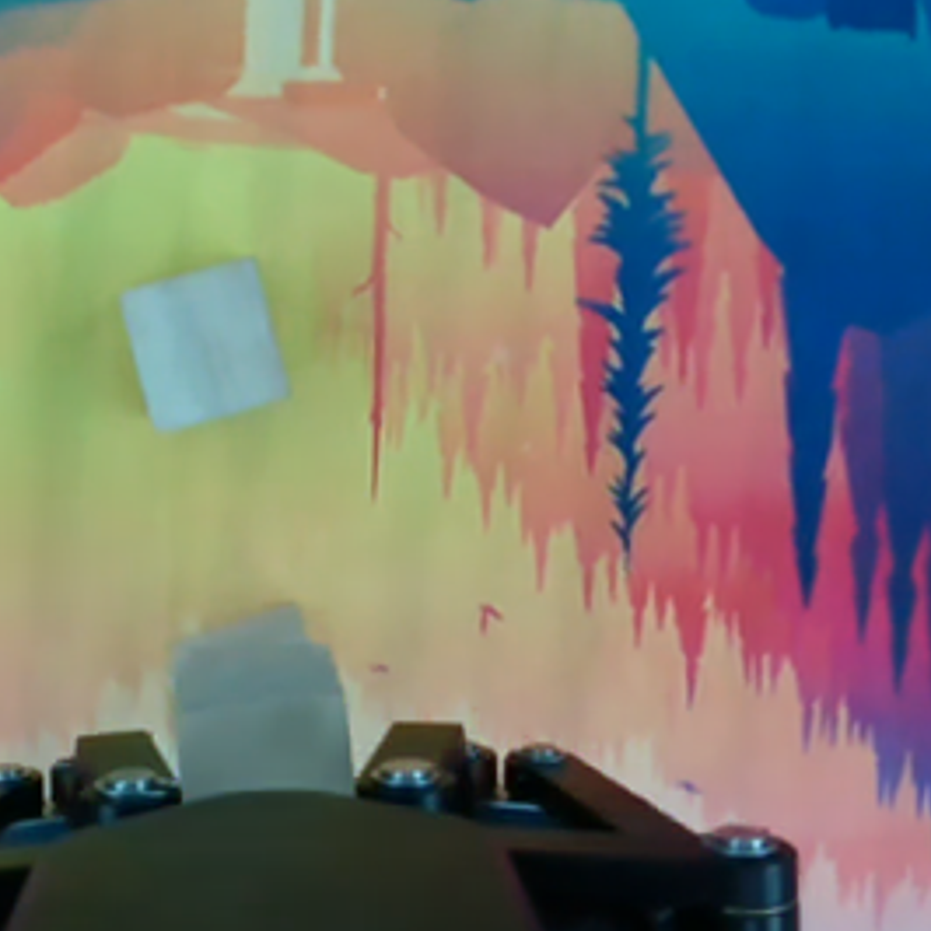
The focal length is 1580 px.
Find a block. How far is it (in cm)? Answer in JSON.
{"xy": [201, 327], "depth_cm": 32.6}
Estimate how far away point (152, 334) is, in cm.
32.5
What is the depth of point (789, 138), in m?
0.358
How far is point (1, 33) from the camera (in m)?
0.347
